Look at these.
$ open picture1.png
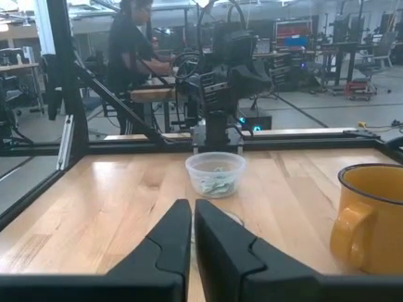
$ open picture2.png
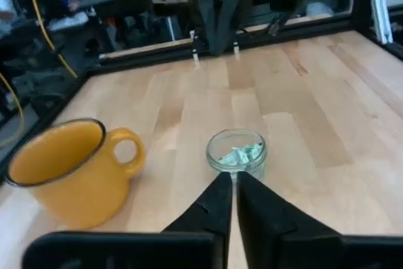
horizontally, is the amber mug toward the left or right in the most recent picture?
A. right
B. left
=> B.
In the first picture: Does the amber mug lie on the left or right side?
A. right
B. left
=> A.
